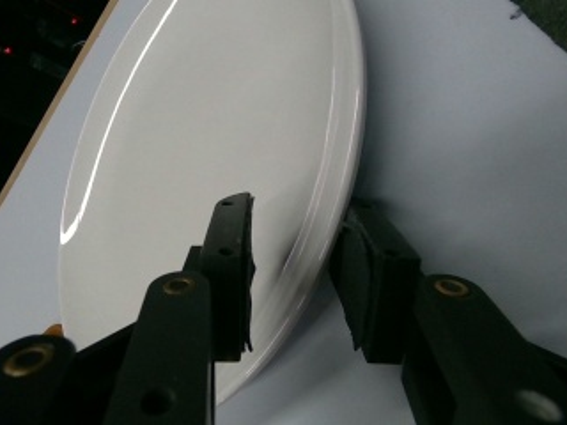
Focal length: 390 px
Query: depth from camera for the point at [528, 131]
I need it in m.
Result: The camera is 0.088m from the point at [528, 131].
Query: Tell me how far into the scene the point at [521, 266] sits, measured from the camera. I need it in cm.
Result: Roughly 8.3cm from the viewpoint.
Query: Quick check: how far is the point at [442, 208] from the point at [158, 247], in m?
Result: Around 0.121m.
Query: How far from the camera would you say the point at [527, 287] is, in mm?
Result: Roughly 82mm from the viewpoint.
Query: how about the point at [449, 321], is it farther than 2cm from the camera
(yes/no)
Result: yes
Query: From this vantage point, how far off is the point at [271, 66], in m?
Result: 0.141m from the camera.
